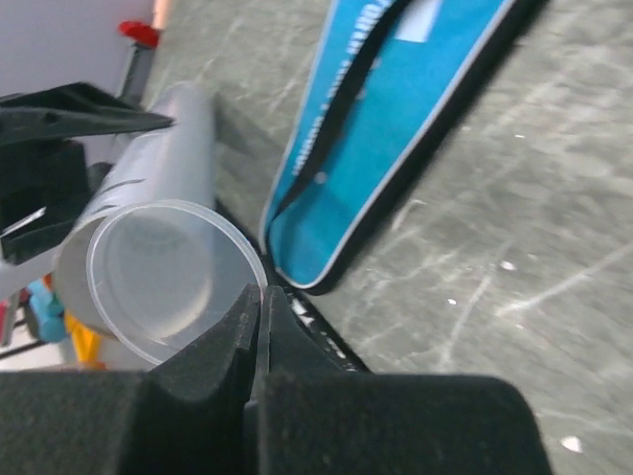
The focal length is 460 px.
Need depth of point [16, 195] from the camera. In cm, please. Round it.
30 cm
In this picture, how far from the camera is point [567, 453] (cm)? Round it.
27 cm
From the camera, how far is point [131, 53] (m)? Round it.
0.67 m
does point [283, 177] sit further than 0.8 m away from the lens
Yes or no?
no
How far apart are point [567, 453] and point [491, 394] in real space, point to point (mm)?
295 mm
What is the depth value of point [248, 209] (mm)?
489 mm
